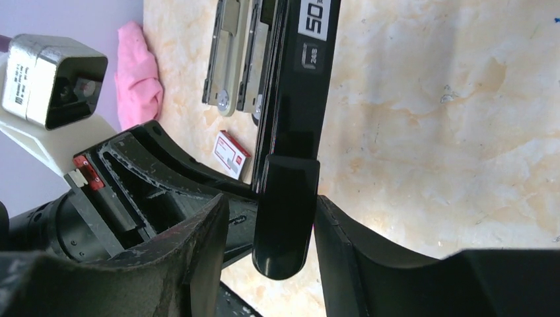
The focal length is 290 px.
The box at (232, 155) is on the left or the right of the end effector? Left
How far is the box at (232, 155) beyond where the jaws currently end, along the gripper axis? I need it in mm. 163 millimeters
